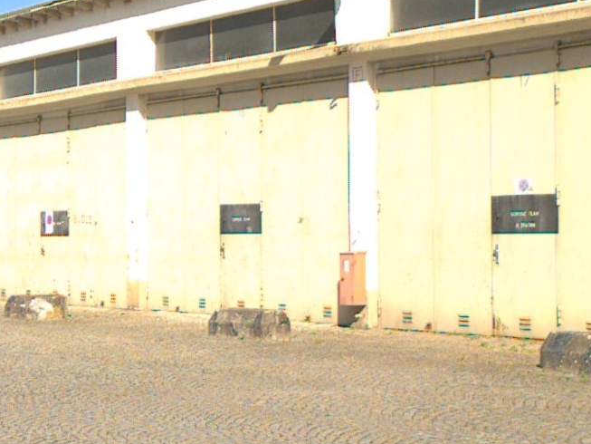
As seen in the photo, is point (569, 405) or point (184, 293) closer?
point (569, 405)

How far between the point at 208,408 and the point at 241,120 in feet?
37.8

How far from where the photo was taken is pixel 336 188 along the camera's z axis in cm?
2230

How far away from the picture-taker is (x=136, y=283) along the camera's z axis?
26.2 meters

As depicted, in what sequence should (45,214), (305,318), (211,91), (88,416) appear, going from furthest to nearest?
(45,214), (211,91), (305,318), (88,416)

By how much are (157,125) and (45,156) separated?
3941mm

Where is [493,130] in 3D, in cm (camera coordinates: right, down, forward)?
(260, -116, 1992)

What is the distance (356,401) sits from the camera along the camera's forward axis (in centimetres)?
1364

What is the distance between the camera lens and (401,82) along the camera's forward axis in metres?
21.3

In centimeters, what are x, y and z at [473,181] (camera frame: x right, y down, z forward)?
(237, -52, 2019)

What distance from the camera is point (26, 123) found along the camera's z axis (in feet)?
97.1

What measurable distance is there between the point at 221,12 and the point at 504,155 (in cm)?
645

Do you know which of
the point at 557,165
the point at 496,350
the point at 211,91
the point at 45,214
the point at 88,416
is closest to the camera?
the point at 88,416

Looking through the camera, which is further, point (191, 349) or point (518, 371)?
point (191, 349)

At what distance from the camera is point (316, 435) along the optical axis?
37.4 ft

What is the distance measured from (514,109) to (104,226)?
10091 mm

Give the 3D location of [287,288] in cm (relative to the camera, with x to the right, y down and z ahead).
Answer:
(-13, 100, 2324)

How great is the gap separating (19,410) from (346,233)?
9.86 metres

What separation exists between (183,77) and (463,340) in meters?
7.30

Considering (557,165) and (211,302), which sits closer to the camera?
(557,165)

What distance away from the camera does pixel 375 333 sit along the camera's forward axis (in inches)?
812

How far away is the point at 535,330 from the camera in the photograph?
19.4 meters

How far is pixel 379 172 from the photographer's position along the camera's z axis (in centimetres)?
2160
